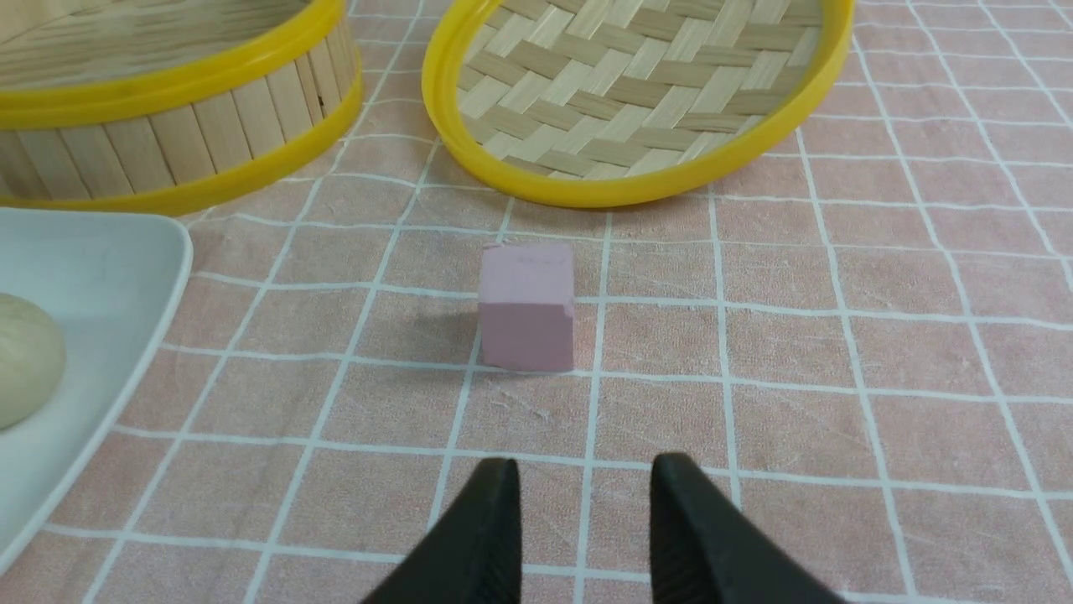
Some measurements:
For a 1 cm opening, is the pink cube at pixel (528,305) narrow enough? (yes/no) No
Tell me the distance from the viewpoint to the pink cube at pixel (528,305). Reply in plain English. The camera is separated from the pink cube at pixel (528,305) by 26 cm.
